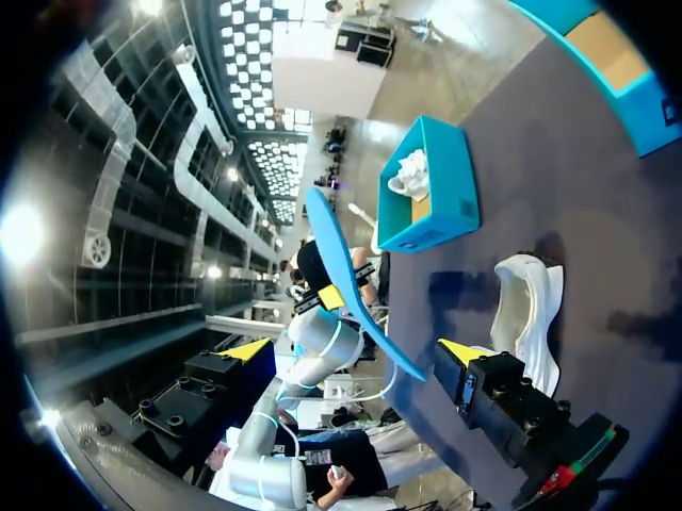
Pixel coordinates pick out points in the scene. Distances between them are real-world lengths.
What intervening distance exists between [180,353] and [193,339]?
2.455 feet

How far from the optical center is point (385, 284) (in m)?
1.601

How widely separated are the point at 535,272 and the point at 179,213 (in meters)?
6.640

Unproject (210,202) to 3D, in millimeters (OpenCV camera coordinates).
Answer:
(-4395, -1784, 5584)

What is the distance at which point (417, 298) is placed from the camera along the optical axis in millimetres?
749

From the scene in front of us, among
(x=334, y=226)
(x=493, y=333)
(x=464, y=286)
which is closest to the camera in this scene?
(x=334, y=226)

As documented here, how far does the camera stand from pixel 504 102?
13.12 inches

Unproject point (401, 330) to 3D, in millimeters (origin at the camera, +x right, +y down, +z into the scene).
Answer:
(179, 273, 849)

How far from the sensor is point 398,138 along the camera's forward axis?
124.74 inches

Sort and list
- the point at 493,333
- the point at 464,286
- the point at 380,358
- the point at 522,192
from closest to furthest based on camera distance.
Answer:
the point at 493,333, the point at 522,192, the point at 464,286, the point at 380,358

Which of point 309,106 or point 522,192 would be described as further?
point 309,106

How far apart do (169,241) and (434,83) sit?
6.398 meters

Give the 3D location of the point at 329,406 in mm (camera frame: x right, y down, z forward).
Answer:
(-511, 2815, 3704)

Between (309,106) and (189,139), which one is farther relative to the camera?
(309,106)

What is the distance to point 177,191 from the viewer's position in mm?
4172

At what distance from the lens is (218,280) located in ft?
22.527

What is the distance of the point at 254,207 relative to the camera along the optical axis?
298.45 inches

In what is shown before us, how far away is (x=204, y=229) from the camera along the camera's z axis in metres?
5.657

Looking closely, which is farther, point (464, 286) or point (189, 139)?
point (189, 139)

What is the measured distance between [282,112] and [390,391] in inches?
300.98

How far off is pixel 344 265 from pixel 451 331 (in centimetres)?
46.1

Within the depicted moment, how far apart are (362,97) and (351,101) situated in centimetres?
36.0

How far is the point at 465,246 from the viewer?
1.701 ft
